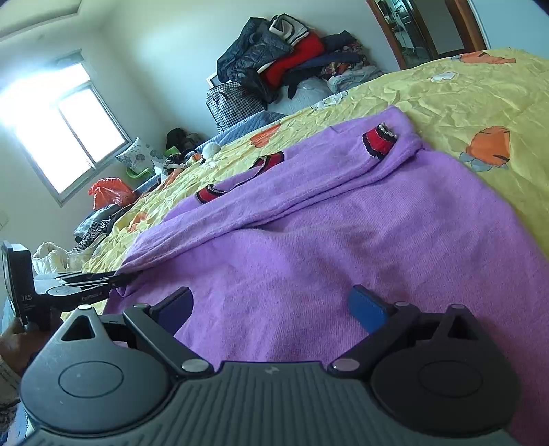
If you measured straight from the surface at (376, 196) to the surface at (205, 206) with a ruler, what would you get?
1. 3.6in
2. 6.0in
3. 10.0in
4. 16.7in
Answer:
3. 10.0in
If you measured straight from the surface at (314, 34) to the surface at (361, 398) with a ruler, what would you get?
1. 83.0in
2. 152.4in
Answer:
1. 83.0in
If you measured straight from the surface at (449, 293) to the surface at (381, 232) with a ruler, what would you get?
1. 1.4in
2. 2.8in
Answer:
2. 2.8in
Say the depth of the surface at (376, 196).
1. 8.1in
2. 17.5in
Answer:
1. 8.1in
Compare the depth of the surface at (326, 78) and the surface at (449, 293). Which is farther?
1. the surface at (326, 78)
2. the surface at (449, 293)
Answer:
1. the surface at (326, 78)
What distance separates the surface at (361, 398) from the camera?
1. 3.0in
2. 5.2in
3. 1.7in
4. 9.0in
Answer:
3. 1.7in
